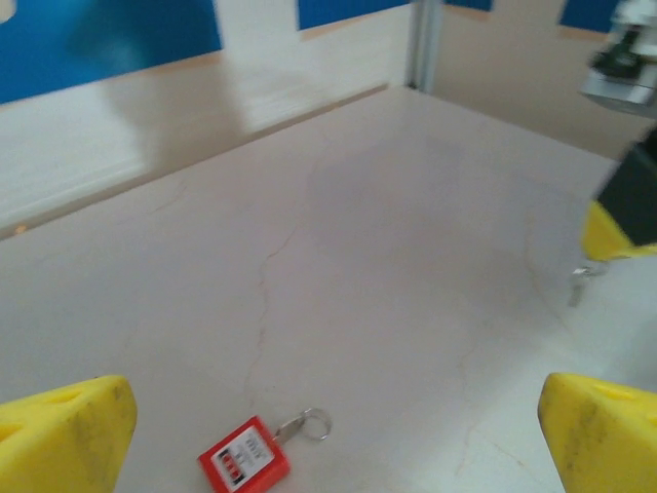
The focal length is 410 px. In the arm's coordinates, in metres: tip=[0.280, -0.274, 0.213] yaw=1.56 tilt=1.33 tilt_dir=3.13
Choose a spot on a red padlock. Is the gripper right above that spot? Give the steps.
Red padlock: pixel (244, 456)
Where the gripper would land: below the picture
Offset right in the picture: about -0.060 m
Offset up in the picture: about 0.060 m
Picture right, in the arm's axes = (cos(yaw), sin(yaw)) = (cos(1.56), sin(1.56)) = (0.011, 1.000)
Picture up, in the arm's axes = (-sin(yaw), cos(yaw)) = (-1.000, 0.011)
Move = offset right * picture right + offset up * picture up = -0.060 * (0.011, 1.000) + 0.060 * (-1.000, 0.011) = (-0.061, -0.059) m
New position = tip + move = (0.280, -0.274) + (-0.061, -0.059) = (0.219, -0.333) m
Distance to move = sqrt((-0.061)^2 + (-0.059)^2) = 0.085 m
Lined up (within 0.02 m)? 0.085 >= 0.02, so no
